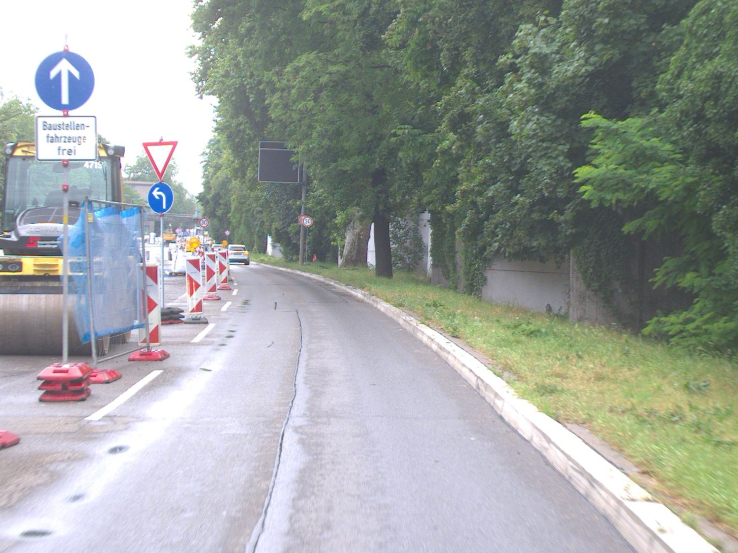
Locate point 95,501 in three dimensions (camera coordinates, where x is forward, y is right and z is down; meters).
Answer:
(10.14, -1.59, 1.30)

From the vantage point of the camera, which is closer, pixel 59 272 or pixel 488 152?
pixel 59 272

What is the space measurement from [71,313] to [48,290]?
1.50ft

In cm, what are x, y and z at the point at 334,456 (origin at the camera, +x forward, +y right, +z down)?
(1240, -25, 127)

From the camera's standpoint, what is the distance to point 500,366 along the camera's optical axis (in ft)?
63.5

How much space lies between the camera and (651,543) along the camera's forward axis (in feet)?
28.2

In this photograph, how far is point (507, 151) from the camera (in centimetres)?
3433

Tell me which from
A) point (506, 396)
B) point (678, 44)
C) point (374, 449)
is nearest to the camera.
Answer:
point (374, 449)

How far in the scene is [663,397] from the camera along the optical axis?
15182 mm

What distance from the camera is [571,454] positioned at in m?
11.7

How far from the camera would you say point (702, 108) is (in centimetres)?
2137

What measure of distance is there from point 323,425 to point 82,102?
14.8ft

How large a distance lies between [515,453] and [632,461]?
1.61m

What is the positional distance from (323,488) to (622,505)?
2065mm

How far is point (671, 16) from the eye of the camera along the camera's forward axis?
2737 centimetres

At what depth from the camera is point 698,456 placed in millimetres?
10588

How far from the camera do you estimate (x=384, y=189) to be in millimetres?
66149

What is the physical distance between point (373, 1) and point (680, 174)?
32876mm

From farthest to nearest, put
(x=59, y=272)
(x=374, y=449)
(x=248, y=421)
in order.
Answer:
(x=59, y=272)
(x=248, y=421)
(x=374, y=449)

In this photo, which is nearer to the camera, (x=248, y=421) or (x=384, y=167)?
(x=248, y=421)

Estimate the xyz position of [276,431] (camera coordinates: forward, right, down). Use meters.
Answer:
(13.83, -0.73, 1.22)

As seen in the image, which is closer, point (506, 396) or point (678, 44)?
point (506, 396)

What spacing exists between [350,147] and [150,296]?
4572 centimetres
